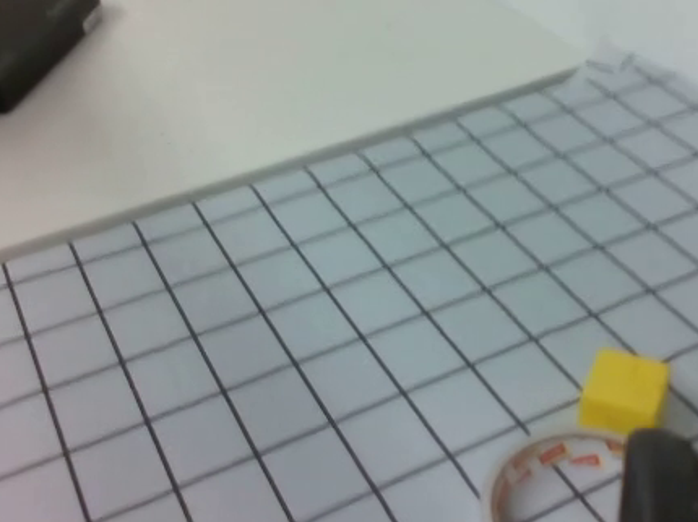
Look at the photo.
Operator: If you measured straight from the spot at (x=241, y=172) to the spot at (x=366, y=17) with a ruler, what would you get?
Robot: About 9.8 inches apart.
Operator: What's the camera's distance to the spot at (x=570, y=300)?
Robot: Somewhere near 21.1 inches.
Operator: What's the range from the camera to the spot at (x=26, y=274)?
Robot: It's 23.1 inches away.
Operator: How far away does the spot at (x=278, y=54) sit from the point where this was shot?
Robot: That's 31.7 inches.
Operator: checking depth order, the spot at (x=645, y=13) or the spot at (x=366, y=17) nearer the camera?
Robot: Looks like the spot at (x=645, y=13).
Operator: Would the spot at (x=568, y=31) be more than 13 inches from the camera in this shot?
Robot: yep
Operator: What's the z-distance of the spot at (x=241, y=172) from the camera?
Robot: 26.4 inches or so.
